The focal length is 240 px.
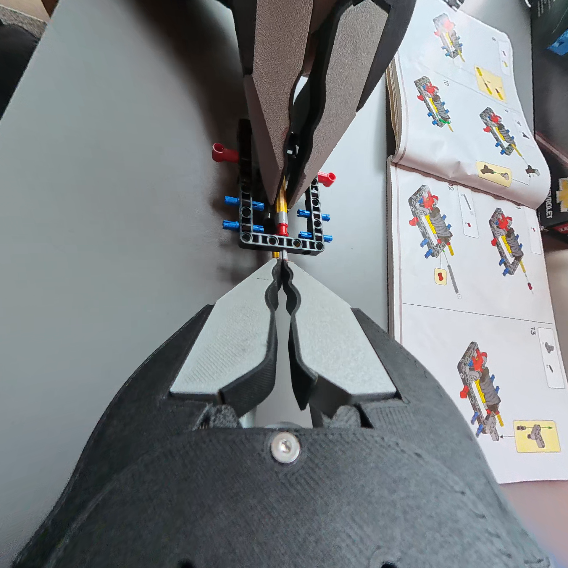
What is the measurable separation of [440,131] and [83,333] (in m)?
0.330

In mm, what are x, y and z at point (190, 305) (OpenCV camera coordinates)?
(-60, 14, 154)

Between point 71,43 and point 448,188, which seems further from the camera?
point 448,188

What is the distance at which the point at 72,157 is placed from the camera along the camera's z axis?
0.151 m

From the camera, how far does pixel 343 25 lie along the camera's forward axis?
11.2 cm

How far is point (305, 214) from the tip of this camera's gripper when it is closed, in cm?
3.6

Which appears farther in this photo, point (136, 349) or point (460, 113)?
point (460, 113)

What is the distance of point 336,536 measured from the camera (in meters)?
0.039

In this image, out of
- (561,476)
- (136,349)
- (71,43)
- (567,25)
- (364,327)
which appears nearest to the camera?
(364,327)

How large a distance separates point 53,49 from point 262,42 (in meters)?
0.161

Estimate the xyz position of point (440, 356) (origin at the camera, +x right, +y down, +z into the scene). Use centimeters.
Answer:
(12.8, 5.9, 19.5)

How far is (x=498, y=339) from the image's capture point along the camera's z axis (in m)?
0.216

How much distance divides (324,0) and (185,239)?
0.149 meters

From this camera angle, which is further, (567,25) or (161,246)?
(567,25)

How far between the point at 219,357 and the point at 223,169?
0.152m

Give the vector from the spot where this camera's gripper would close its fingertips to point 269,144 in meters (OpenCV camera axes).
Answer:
(-0.008, -0.062, -0.022)

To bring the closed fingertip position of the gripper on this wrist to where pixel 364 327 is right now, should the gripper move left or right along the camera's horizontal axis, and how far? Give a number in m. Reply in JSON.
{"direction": "right", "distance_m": 0.029}

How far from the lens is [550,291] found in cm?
25.3

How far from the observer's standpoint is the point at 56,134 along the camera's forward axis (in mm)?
151

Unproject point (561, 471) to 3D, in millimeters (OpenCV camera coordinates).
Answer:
(238, 161, 205)

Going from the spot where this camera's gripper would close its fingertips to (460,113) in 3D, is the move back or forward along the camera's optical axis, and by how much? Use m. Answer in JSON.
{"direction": "forward", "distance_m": 0.099}

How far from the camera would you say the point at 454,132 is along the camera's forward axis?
23.9cm

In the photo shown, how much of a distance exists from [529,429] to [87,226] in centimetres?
37.4

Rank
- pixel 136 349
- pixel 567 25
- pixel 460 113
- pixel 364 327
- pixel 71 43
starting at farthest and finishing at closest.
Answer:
1. pixel 567 25
2. pixel 460 113
3. pixel 71 43
4. pixel 136 349
5. pixel 364 327

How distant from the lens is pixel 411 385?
0.219 ft

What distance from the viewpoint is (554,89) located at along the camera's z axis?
29.4 cm

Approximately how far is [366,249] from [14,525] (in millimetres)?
260
